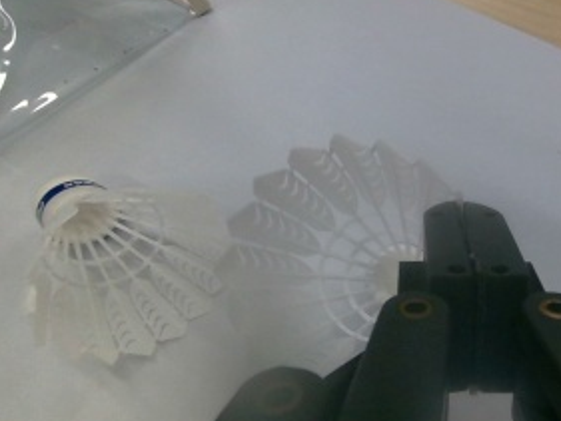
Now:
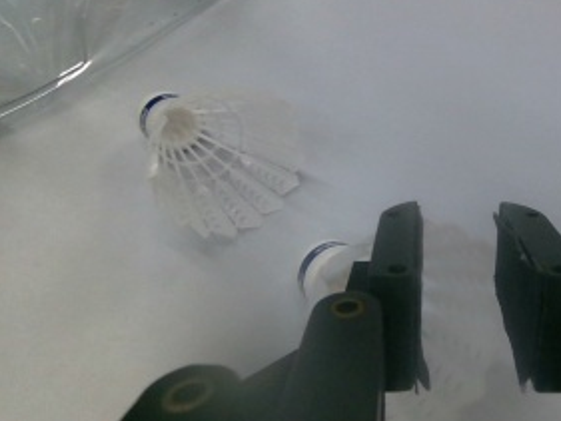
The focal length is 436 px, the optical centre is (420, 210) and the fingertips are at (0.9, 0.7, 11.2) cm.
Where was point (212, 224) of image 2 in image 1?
[124, 340]
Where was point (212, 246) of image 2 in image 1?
[125, 365]
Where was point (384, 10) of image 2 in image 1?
[329, 62]
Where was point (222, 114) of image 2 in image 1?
[139, 203]
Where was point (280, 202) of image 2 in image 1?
[209, 303]
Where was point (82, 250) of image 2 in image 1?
out of view
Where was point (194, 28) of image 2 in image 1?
[117, 87]
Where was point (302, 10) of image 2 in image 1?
[239, 63]
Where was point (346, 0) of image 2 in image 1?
[288, 50]
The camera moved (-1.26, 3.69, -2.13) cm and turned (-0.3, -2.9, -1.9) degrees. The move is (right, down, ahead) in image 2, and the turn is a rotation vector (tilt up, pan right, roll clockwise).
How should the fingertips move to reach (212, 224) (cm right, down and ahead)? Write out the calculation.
Match in image 1: (124, 340)
Lens distortion: small
Without the rotation = (124, 340) rotated by (0.3, 2.9, 1.9) degrees = (152, 324)
Disparity in y = 324 - 224 = 100 px
Pixels from centre = 324 - 210 = 114 px
Depth = (focal length · move down - pixels from centre · move ahead) / disparity = (436 · 3.69 - 114 · (-2.13)) / 100 = (1608.84 - (-242.82)) / 100 = 1851.66 / 100 = 18.5 cm
Right of the camera = (x - centre x) · depth / focal length = (212 - 420) · 18.5 / 436 = -8.8 cm
Down from the camera = (y - centre y) · depth / focal length = (224 - 210) · 18.5 / 436 = 0.6 cm
Offset = (right, down, depth) - fingertips = (-8.8, 0.6, 18.5) - (0.9, 0.7, 11.2) = (-9.7, -0.1, 7.3) cm
Would closing now pinch that exact spot? no
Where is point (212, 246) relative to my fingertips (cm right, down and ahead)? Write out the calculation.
Match in image 1: (125, 365)
Lens distortion: small
Without the rotation = (125, 365) rotated by (0.3, 2.9, 1.9) degrees = (152, 348)
Disparity in y = 348 - 246 = 102 px
Pixels from centre = 348 - 210 = 138 px
Depth = (focal length · move down - pixels from centre · move ahead) / disparity = (436 · 3.69 - 138 · (-2.13)) / 102 = (1608.84 - (-293.94)) / 102 = 1902.78 / 102 = 18.7 cm
Right of the camera = (x - centre x) · depth / focal length = (212 - 420) · 18.7 / 436 = -8.9 cm
Down from the camera = (y - centre y) · depth / focal length = (246 - 210) · 18.7 / 436 = 1.5 cm
Offset = (right, down, depth) - fingertips = (-8.9, 1.5, 18.7) - (0.9, 0.7, 11.2) = (-9.8, 0.8, 7.5) cm
Would closing now pinch that exact spot? no
